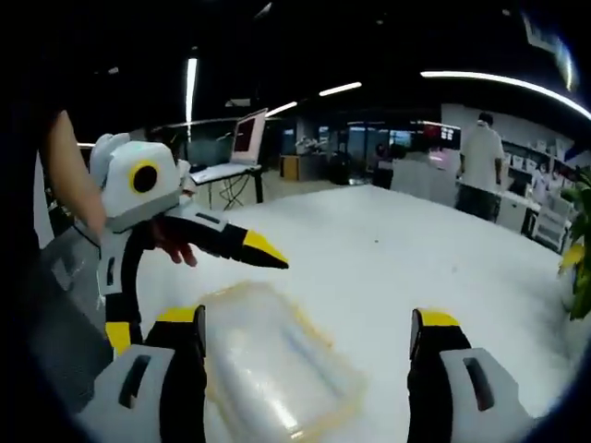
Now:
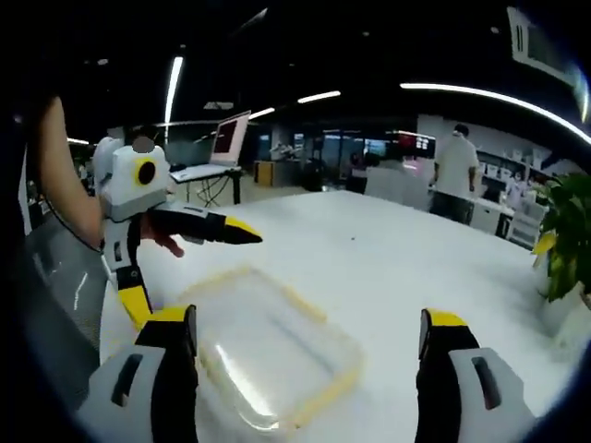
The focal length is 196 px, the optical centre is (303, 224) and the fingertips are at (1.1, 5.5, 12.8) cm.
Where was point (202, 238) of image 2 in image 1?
[217, 253]
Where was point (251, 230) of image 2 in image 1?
[272, 250]
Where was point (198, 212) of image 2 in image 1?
[212, 223]
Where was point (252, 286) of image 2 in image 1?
[265, 299]
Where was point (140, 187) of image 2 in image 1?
[138, 196]
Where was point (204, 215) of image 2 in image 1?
[220, 227]
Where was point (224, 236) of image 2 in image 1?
[242, 255]
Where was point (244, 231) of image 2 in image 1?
[264, 253]
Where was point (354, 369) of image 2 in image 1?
[360, 394]
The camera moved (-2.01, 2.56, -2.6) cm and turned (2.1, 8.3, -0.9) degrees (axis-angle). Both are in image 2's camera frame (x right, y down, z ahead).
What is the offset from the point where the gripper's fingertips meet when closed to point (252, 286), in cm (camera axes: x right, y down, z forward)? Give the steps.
Match in image 1: (265, 299)
Lens distortion: small
With the camera's turn undone = (265, 299) rotated by (-2.1, -8.3, 0.9) degrees = (232, 310)
Shift in y = 310 - 286 = 24 px
Pixels from centre = 310 - 224 = 86 px
Depth = (focal length × move down - pixels from centre × move ahead) / shift = (196 × 2.56 - 86 × (-2.6)) / 24 = (501.76 - (-223.6)) / 24 = 725.36 / 24 = 30.2 cm
Right of the camera ≈ -8.3 cm
Down from the camera ≈ 10.1 cm
Offset = (right, down, depth) - fingertips = (-8.3, 10.1, 30.2) - (1.1, 5.5, 12.8) = (-9.4, 4.6, 17.4) cm
Between the fingers? no
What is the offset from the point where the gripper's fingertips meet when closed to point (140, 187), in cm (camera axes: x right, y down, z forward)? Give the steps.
Match in image 1: (138, 196)
Lens distortion: too large to triangulate
Estimated depth ≈ 13.7 cm
Right of the camera ≈ -15.5 cm
Down from the camera ≈ -3.5 cm
Offset = (right, down, depth) - fingertips = (-15.5, -3.5, 13.7) - (1.1, 5.5, 12.8) = (-16.6, -9.0, 0.9) cm
Between the fingers? no
